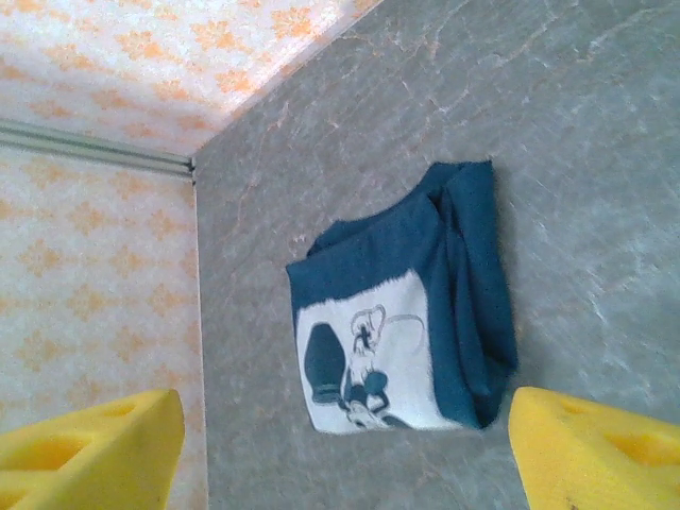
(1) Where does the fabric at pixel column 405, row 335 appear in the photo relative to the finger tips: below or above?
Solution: above
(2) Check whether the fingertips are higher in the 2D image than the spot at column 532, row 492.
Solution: yes
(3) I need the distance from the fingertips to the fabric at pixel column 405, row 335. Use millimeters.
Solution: ~231 millimeters
